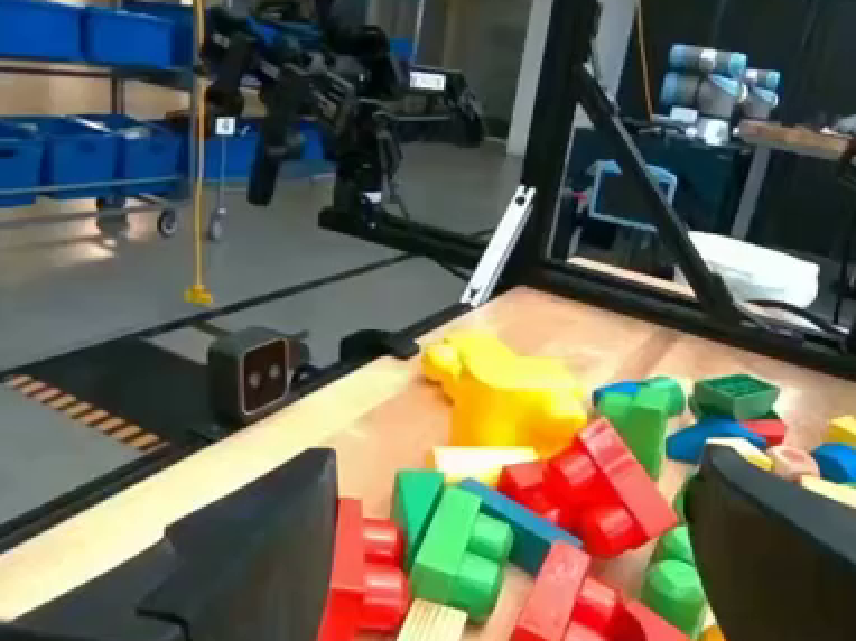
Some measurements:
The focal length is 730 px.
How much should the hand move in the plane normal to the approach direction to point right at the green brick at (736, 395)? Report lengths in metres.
Right by 0.186 metres, down by 0.147 metres.
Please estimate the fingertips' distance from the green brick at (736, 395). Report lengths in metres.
0.430 metres.
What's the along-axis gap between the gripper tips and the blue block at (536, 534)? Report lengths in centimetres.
19.8 centimetres.
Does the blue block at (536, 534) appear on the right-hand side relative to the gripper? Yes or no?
Yes.
